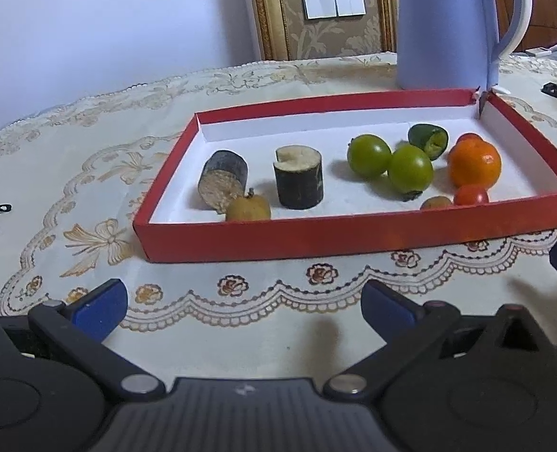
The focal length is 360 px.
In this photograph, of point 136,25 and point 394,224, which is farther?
point 136,25

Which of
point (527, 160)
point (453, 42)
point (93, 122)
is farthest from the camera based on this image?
point (93, 122)

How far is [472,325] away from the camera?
8.5 cm

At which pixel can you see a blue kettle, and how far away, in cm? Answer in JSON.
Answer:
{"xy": [452, 9], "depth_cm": 33.2}

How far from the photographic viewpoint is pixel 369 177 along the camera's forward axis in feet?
0.890

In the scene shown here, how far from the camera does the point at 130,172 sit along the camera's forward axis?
0.334 metres

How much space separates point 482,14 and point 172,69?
0.806 meters

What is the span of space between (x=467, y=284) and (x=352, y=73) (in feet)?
1.437

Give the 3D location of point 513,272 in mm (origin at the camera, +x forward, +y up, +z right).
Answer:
(184, -32, 147)

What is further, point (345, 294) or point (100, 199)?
point (100, 199)

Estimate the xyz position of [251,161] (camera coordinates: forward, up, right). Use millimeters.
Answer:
(319, 59, -24)

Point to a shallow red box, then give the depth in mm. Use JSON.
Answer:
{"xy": [350, 235], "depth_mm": 202}

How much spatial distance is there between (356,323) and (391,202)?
0.354 ft

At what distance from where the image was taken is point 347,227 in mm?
197

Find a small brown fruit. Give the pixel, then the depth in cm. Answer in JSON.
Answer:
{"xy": [249, 208], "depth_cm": 22.3}

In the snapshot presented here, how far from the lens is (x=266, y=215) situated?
226 mm

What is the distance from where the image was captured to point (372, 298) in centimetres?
12.9

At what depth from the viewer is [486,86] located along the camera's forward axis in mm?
383

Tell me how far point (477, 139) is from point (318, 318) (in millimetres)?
189

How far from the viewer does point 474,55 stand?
358mm
